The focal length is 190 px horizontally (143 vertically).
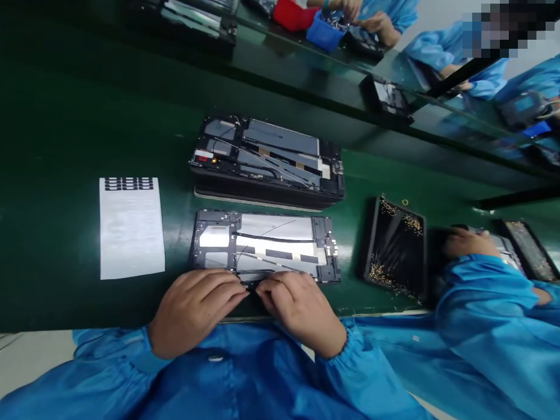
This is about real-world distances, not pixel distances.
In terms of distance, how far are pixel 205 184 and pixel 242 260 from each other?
164 mm

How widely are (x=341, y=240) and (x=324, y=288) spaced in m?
0.135

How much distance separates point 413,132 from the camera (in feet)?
2.521

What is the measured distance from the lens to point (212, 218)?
27.8cm

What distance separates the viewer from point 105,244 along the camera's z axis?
226mm

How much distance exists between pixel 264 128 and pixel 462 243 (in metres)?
0.540

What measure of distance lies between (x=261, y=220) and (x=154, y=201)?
0.171 m

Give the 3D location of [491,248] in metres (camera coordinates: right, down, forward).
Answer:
(0.437, 0.107, 0.451)

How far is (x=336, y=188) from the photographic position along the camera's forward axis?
0.321 meters

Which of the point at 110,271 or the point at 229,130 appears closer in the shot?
the point at 110,271

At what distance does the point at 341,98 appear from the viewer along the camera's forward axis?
84.4 cm

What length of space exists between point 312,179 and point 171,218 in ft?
0.778

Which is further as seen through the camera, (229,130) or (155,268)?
(229,130)

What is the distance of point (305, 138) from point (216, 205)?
220mm

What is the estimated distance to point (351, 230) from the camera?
43.9 cm

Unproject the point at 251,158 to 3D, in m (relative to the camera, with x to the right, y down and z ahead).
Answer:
(-0.043, -0.100, 0.275)

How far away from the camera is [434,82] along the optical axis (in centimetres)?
94.0

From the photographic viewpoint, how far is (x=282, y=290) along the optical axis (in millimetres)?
236

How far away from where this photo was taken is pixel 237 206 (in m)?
0.335

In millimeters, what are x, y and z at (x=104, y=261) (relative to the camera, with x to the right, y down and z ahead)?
(-229, 89, 219)
